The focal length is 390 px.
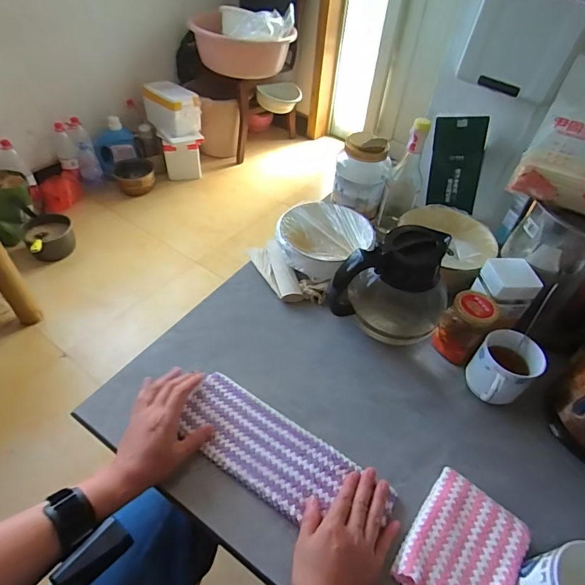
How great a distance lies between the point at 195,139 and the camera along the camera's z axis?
6.036ft

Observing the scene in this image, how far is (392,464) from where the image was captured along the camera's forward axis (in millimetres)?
517

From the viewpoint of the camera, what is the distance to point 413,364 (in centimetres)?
62.4

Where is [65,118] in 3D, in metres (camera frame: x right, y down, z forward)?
(-0.971, -0.747, 1.687)

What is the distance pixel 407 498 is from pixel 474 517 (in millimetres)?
76

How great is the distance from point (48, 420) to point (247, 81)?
1654mm

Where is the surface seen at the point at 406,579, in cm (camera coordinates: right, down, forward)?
(11.9, 29.8, 41.0)

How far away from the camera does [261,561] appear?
43.5 centimetres

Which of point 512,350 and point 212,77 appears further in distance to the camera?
point 212,77

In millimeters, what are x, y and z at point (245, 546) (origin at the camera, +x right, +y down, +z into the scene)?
(-53, 288, 447)

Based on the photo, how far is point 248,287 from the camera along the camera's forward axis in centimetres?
71.2

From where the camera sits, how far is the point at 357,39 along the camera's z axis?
2.03m

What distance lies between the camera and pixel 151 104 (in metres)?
1.81

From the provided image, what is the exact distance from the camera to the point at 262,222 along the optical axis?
1847 millimetres

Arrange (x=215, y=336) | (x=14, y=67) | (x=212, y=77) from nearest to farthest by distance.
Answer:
(x=215, y=336)
(x=14, y=67)
(x=212, y=77)

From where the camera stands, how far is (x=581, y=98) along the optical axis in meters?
0.48

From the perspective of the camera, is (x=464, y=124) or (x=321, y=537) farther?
(x=464, y=124)

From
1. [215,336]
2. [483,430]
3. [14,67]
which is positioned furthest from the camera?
[14,67]

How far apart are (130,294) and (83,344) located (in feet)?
0.80

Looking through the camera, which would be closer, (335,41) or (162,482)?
(162,482)

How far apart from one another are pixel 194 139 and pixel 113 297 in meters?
0.86

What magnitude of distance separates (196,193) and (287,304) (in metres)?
1.39

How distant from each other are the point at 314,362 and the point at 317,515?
0.736ft
